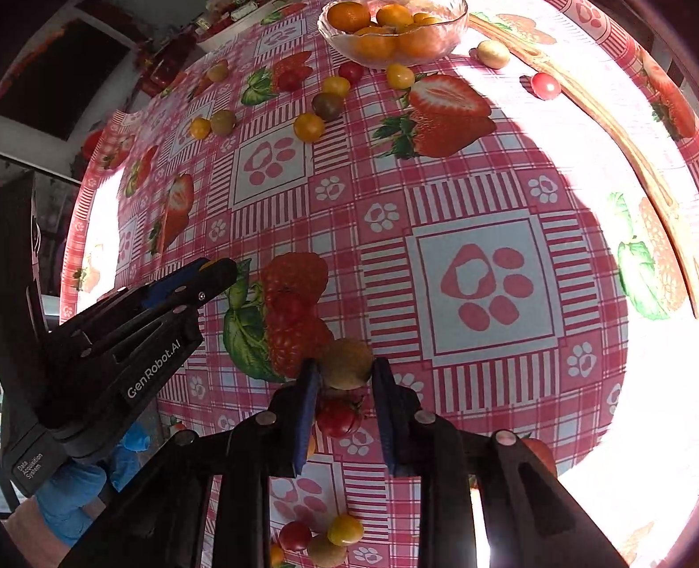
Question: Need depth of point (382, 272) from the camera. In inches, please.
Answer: 5.7 in.

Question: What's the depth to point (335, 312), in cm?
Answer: 15.0 cm.

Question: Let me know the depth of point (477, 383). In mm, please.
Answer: 118 mm.

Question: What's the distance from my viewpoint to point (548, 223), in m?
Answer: 0.116 m.

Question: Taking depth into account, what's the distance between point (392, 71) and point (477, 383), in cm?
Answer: 20.5 cm.

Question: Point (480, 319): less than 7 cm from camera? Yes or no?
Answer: No.

